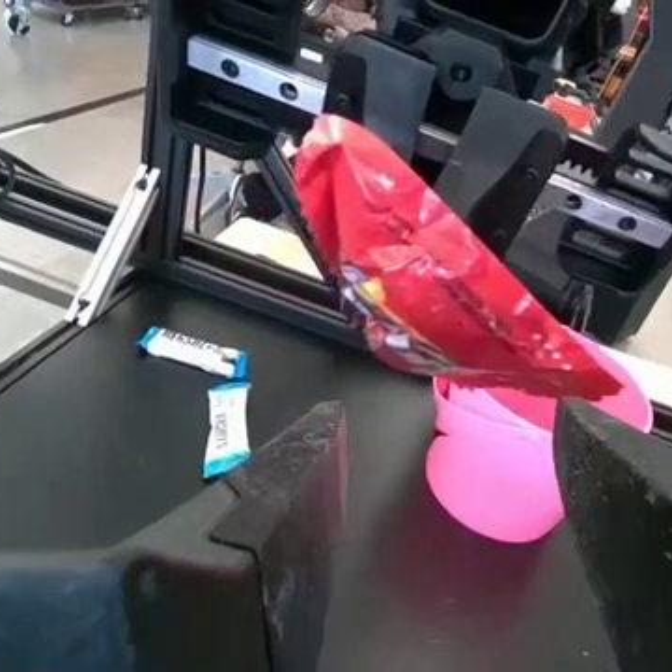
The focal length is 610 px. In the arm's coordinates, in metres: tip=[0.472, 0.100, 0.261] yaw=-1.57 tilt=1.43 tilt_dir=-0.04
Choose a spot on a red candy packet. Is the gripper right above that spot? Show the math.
Red candy packet: pixel (450, 316)
Going straight down, the gripper lands: below the picture
Error right in the picture ≈ -0.004 m
Error up in the picture ≈ 0.013 m
Picture right, in the arm's axes = (cos(yaw), sin(yaw)) = (cos(-1.57), sin(-1.57)) = (0.001, -1.000)
Picture up, in the arm's axes = (-sin(yaw), cos(yaw)) = (1.000, 0.001)
Move = error right × picture right + error up × picture up = -0.004 × (0.001, -1.000) + 0.013 × (1.000, 0.001) = (0.013, 0.004) m
New position = tip + move = (0.472, 0.100) + (0.013, 0.004) = (0.485, 0.104) m
Length of the move = √(0.013² + 0.004²) = 0.014 m
Lined up (within 0.02 m)? 0.014 < 0.02, so yes
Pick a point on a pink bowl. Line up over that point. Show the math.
Pink bowl: pixel (491, 465)
Going straight down, the gripper lands: below the picture
Error right in the picture ≈ 0.111 m
Error up in the picture ≈ 0.218 m
Picture right, in the arm's axes = (cos(yaw), sin(yaw)) = (cos(-1.57), sin(-1.57)) = (0.001, -1.000)
Picture up, in the arm's axes = (-sin(yaw), cos(yaw)) = (1.000, 0.001)
Move = error right × picture right + error up × picture up = 0.111 × (0.001, -1.000) + 0.218 × (1.000, 0.001) = (0.218, -0.111) m
New position = tip + move = (0.472, 0.100) + (0.218, -0.111) = (0.690, -0.011) m
Length of the move = √(0.218² + (-0.111)²) = 0.245 m
Lined up to begin with (within 0.02 m)? 0.245 ≥ 0.02, so no
